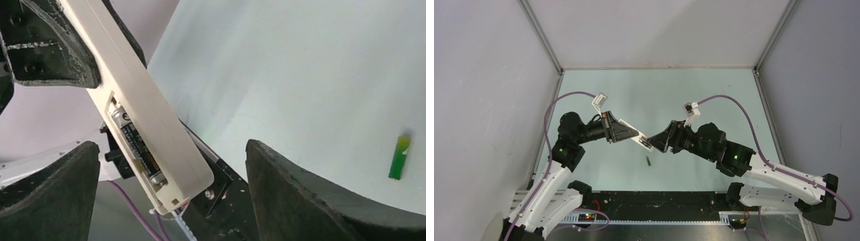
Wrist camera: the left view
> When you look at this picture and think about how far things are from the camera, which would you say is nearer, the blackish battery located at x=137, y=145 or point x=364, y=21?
the blackish battery located at x=137, y=145
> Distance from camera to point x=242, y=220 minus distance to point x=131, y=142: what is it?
0.313 metres
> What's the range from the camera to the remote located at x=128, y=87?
0.156 metres
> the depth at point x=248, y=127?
0.505 metres
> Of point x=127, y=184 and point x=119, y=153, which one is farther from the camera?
point x=127, y=184
